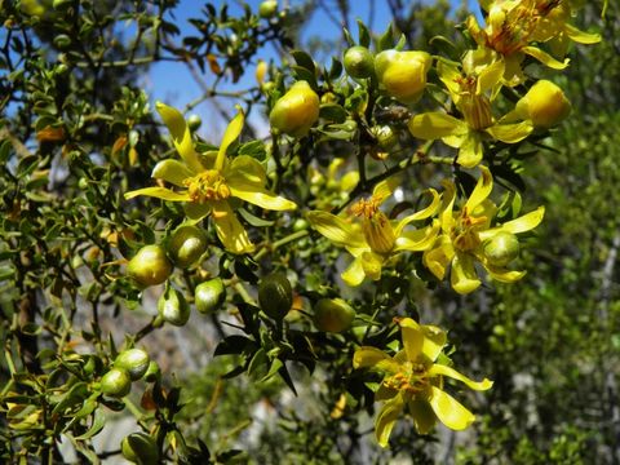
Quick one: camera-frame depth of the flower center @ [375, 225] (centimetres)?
13.9 centimetres
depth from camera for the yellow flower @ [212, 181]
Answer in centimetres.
13.1 centimetres
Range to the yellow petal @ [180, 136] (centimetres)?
13.4 centimetres
